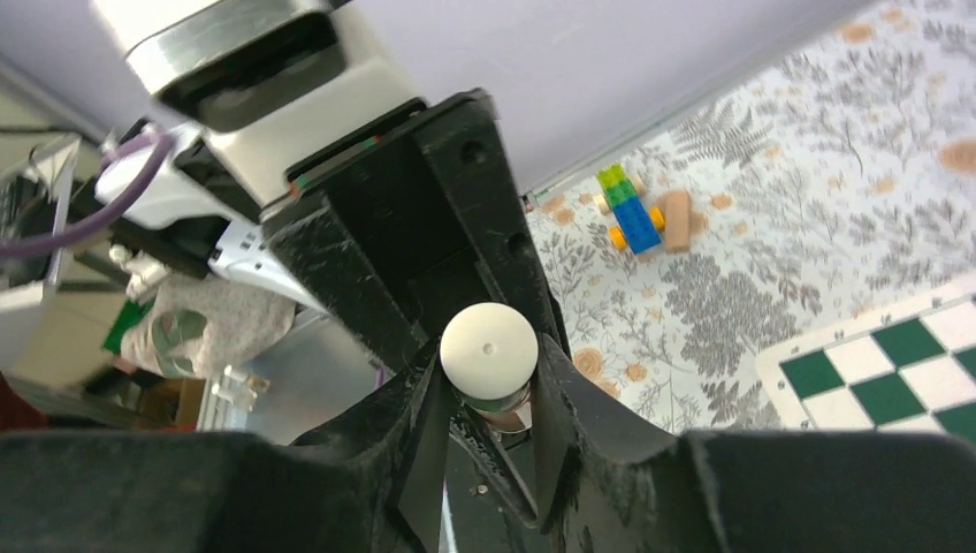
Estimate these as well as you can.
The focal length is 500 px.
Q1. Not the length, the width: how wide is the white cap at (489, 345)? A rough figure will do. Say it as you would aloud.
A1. two centimetres

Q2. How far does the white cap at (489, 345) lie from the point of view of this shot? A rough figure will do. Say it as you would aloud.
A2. twelve centimetres

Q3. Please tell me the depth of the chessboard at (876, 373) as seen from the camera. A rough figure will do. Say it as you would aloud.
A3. forty centimetres

